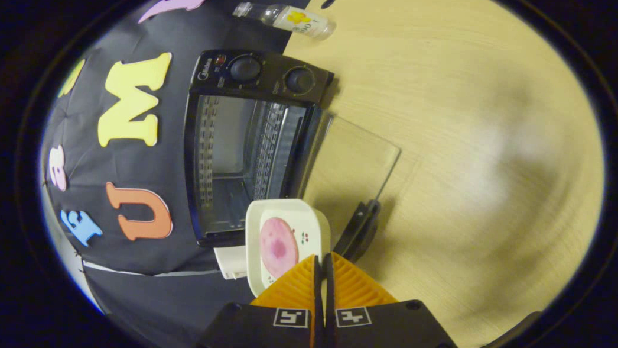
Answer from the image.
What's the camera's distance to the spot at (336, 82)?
23.9 cm
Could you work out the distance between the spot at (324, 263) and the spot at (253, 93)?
20.0 cm
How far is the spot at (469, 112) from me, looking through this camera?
9.9 cm
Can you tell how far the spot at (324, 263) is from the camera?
11.7 cm
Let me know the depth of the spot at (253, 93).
18.6 cm
